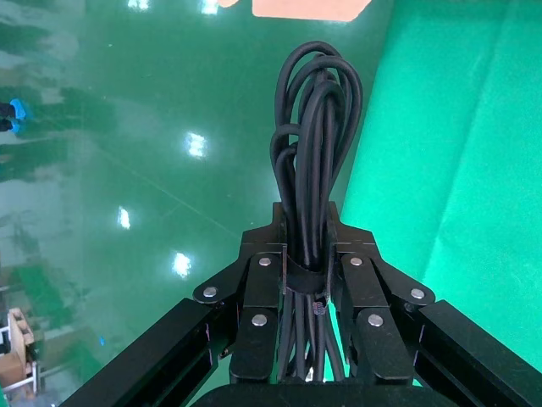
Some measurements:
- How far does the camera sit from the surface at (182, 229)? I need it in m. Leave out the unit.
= 0.691
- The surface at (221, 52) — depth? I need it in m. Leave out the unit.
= 0.550
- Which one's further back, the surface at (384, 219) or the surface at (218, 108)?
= surface at (218, 108)
